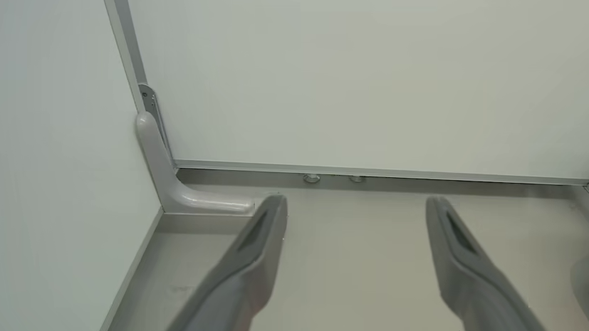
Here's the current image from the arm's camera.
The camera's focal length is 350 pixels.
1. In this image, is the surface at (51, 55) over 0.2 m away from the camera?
Yes.
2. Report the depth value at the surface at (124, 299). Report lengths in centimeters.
58 cm.
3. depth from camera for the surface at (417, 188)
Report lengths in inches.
32 in.
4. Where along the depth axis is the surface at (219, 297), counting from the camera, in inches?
3 in.
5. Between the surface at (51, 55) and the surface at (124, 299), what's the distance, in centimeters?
39 cm.
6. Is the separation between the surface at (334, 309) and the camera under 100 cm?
Yes.
